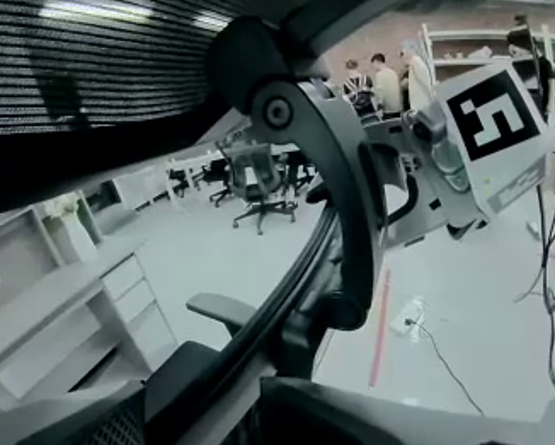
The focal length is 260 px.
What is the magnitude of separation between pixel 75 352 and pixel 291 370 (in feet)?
4.63

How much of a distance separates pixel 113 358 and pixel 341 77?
445.3cm

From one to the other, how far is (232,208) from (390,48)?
3829 millimetres

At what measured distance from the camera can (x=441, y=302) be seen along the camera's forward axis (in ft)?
4.67

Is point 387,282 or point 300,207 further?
point 300,207

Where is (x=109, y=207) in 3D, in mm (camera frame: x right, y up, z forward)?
(-2985, 357, 4010)

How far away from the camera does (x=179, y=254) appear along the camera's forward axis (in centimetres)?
238.0

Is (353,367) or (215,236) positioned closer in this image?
(353,367)

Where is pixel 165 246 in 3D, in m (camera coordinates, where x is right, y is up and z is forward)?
(-1.202, -0.245, 2.606)

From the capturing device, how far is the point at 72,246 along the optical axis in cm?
94.4

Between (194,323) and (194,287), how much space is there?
1.331 ft

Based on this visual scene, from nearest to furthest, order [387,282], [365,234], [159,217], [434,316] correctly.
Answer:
[365,234]
[434,316]
[387,282]
[159,217]

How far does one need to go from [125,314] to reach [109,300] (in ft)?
0.37

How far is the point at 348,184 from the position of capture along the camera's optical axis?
12.4 centimetres

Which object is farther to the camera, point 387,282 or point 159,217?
point 159,217

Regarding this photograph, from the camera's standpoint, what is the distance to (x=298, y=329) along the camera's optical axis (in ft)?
0.46

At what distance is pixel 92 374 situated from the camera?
1.10 metres

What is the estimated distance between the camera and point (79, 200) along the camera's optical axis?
1060mm

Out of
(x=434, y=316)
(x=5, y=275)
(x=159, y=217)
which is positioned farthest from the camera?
(x=159, y=217)

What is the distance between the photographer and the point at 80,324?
1016mm

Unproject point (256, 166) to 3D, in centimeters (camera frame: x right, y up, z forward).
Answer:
(-18.6, 52.2, 239.7)

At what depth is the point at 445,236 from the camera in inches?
80.72

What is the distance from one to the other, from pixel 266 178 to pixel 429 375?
6.432 ft
